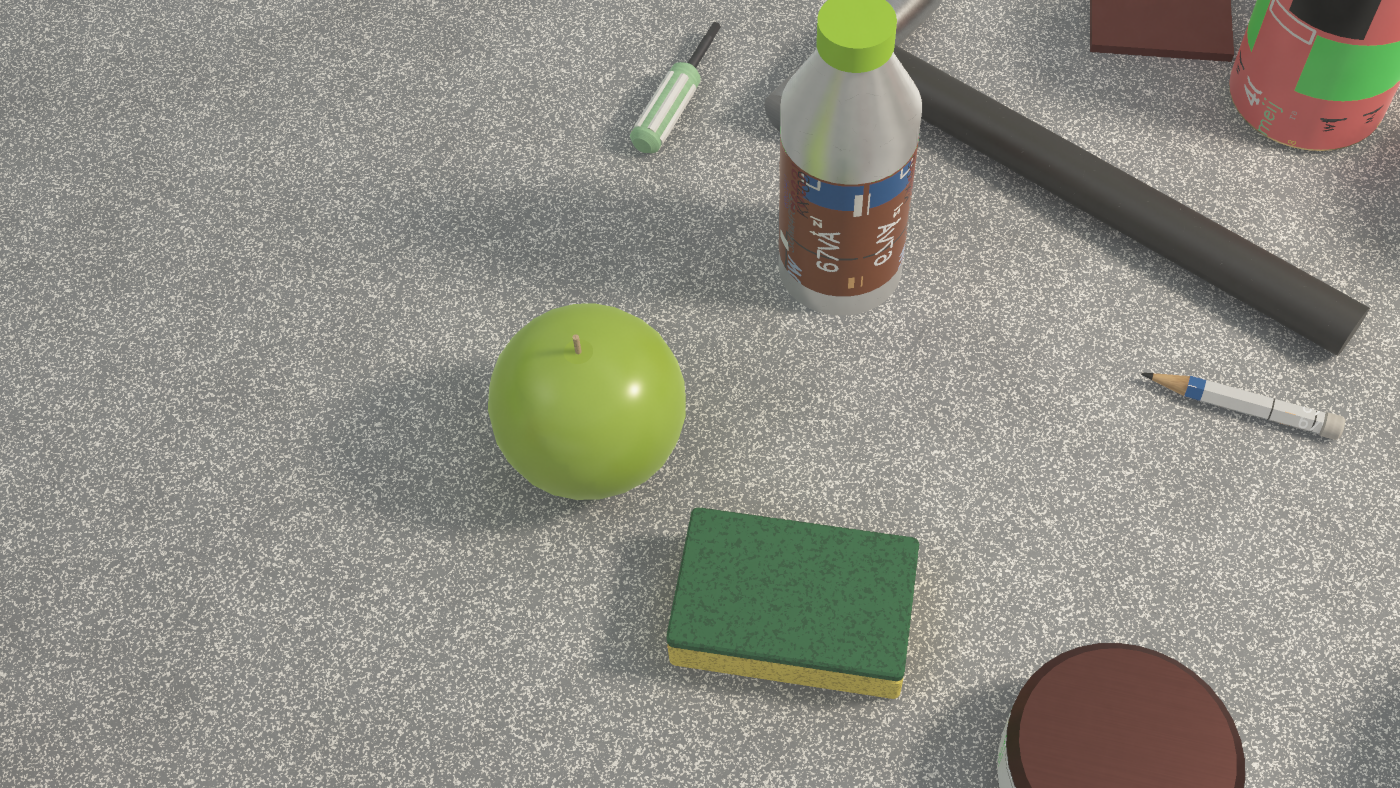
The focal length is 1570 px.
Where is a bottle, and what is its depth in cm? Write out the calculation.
Pixel: (847, 162)
Edges: (780, 156), (915, 158)
Apparent span = √((915 − 780)² + (158 − 156)²) = 135 px
Real span ≈ 5.5 cm
Distance from the camera = focal length × real span ÷ apparent span = 1570 × 5.5 ÷ 135 = 64.0 cm
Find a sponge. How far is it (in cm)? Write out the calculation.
Pixel: (794, 602)
Edges: (676, 585), (910, 619)
Apparent span = √((910 − 676)² + (619 − 585)²) = 236 px
Real span ≈ 9.1 cm
Distance from the camera = focal length × real span ÷ apparent span = 1570 × 9.1 ÷ 236 = 60.5 cm
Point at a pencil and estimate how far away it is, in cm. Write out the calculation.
Pixel: (1253, 404)
Edges: (1141, 374), (1343, 429)
Apparent span = √((1343 − 1141)² + (429 − 374)²) = 209 px
Real span ≈ 8.5 cm
Distance from the camera = focal length × real span ÷ apparent span = 1570 × 8.5 ÷ 209 = 63.9 cm
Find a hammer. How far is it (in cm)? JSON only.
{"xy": [1120, 199], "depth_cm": 71.2}
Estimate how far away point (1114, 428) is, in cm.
67.6
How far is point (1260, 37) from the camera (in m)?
0.725
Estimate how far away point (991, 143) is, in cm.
73.9
